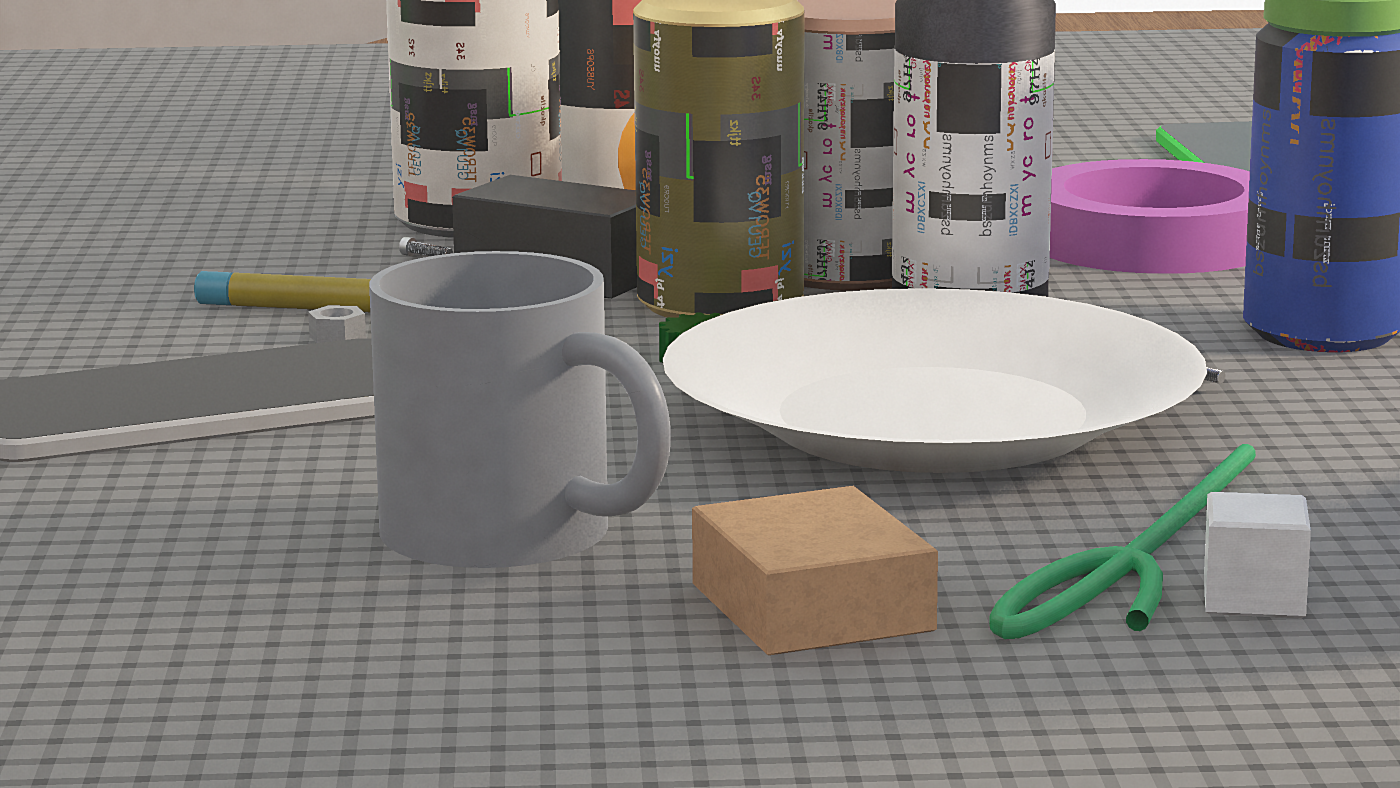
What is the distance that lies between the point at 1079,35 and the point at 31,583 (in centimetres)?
98.2

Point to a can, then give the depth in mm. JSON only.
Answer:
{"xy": [718, 153], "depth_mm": 1163}

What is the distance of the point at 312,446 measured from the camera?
1044 mm

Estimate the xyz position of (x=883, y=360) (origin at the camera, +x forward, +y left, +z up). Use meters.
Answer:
(1.117, -0.067, 0.012)

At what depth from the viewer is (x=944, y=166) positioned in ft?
3.793

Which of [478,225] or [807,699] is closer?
[807,699]

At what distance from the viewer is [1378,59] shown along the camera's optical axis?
1106mm

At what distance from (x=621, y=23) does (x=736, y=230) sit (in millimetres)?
229

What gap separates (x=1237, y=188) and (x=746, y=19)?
0.268 m

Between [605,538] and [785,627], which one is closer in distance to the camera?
[785,627]

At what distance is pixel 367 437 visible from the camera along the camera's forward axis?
1.053 meters

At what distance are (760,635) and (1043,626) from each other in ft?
0.269

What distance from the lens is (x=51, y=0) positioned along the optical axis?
4.747 meters

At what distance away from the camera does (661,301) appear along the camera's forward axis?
119.0 centimetres

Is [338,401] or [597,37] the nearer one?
[338,401]

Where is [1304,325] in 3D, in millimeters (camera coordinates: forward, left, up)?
(1137, -225, 25)

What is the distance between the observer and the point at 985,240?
116.2cm

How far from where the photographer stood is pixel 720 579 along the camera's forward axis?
88.8 centimetres
